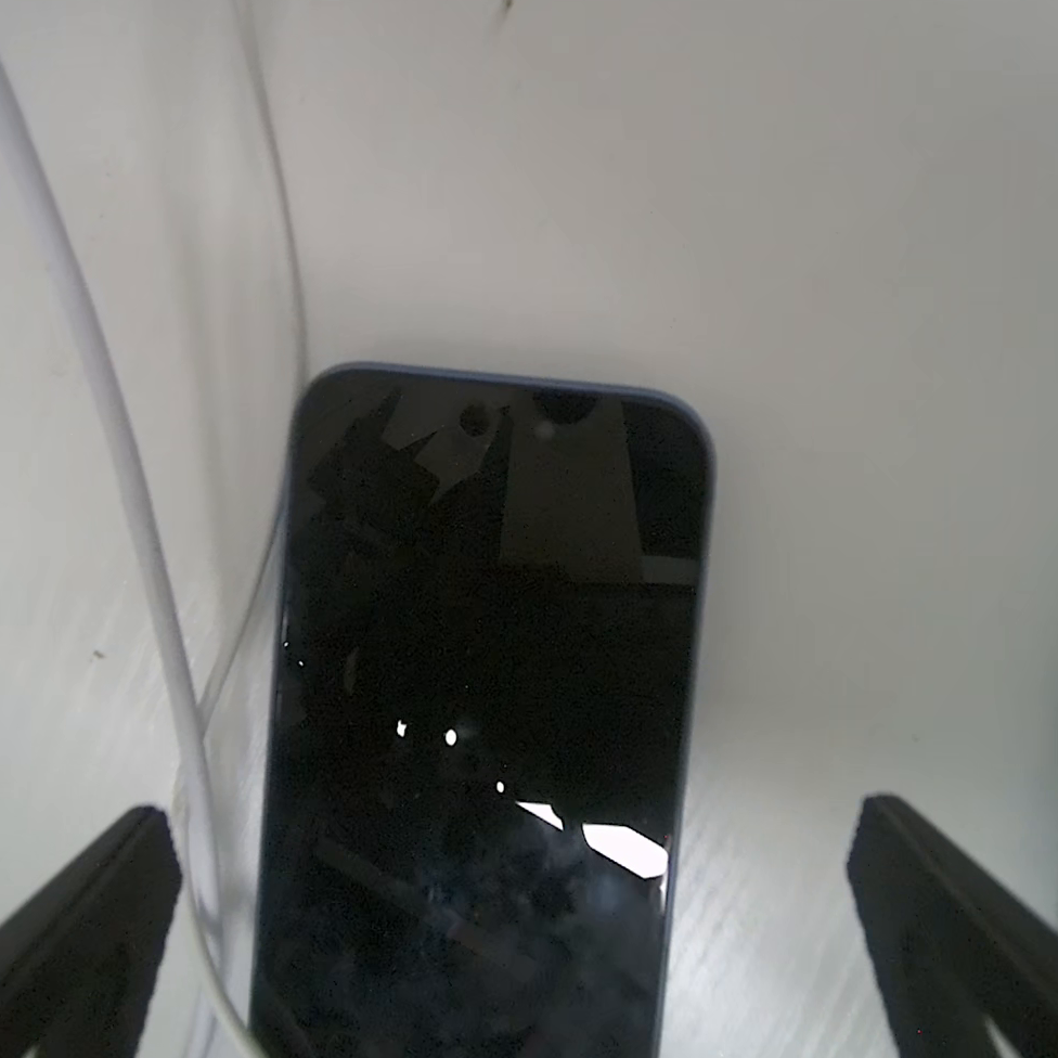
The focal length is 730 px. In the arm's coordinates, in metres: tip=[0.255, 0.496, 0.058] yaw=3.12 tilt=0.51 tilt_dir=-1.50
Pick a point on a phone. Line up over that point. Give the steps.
Phone: pixel (480, 694)
Going straight down, the gripper lands at: (520, 757)
Error right in the picture ~ -0.006 m
Error up in the picture ~ 0.010 m
Picture right, in the arm's axes = (cos(yaw), sin(yaw)) = (cos(3.12), sin(3.12)) = (-1.000, 0.022)
Picture up, in the arm's axes = (-sin(yaw), cos(yaw)) = (-0.022, -1.000)
Move = error right * picture right + error up * picture up = -0.006 * (-1.000, 0.022) + 0.010 * (-0.022, -1.000) = (0.006, -0.010) m
New position = tip + move = (0.255, 0.496) + (0.006, -0.010) = (0.261, 0.486) m
Distance to move = sqrt(0.006**2 + (-0.010)**2) = 0.012 m
Lined up to begin with (within 0.02 m)? 0.012 < 0.02, so yes
